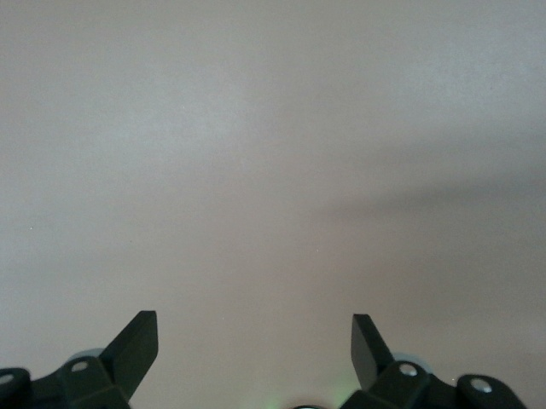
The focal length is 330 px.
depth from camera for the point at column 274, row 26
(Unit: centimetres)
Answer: Around 53.1 cm
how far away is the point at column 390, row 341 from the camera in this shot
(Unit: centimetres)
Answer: Around 63.7 cm
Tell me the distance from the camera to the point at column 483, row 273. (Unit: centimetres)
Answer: Around 59.8 cm
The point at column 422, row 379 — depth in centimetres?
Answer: Around 10.1 cm
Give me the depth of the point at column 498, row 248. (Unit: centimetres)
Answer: Around 58.6 cm
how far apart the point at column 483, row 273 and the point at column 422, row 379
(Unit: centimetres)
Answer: Around 60.2 cm
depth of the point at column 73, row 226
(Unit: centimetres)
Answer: Around 62.4 cm
